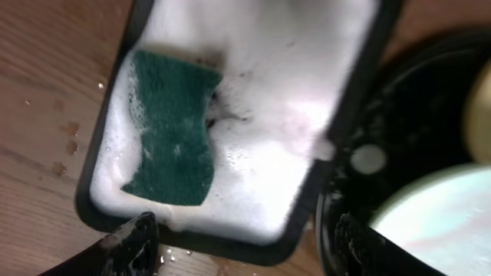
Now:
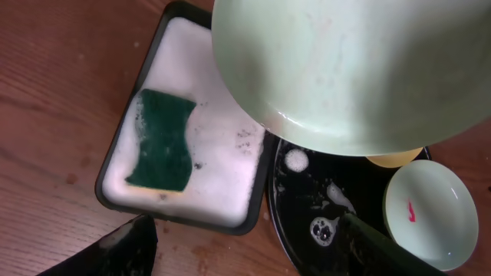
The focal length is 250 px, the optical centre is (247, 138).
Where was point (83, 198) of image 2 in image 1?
[76, 192]
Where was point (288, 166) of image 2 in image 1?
[355, 167]
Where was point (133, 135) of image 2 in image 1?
[127, 126]
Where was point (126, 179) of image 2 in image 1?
[123, 188]
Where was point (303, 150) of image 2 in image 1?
[381, 146]
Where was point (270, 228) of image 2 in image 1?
[311, 239]
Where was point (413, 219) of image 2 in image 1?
out of view
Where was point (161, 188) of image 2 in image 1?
[170, 201]
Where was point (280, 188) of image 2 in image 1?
[335, 195]
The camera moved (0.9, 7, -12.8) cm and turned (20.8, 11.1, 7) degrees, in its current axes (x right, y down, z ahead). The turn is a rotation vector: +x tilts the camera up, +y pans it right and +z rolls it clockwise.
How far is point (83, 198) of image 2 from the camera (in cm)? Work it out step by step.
Match in image 1: (76, 192)
Lens distortion: small
Corrected for the turn = (76, 192) rotated by (-20.8, -11.1, -7) degrees = (-39, 360)
Parallax in y = 360 - 198 = 162 px
Pixels from centre = 360 - 138 = 222 px
Depth = (focal length * move down - pixels from centre * move ahead) / parallax = (250 * 7 - 222 * (-12.8)) / 162 = (1750 - (-2841.6)) / 162 = 4591.6 / 162 = 28.3 cm
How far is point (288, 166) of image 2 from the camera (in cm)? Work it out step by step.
Match in image 1: (355, 167)
Lens distortion: small
Corrected for the turn = (355, 167) rotated by (-20.8, -11.1, -7) degrees = (317, 250)
Parallax in y = 250 - 166 = 84 px
Pixels from centre = 250 - 138 = 112 px
Depth = (focal length * move down - pixels from centre * move ahead) / parallax = (250 * 7 - 112 * (-12.8)) / 84 = (1750 - (-1433.6)) / 84 = 3183.6 / 84 = 37.9 cm
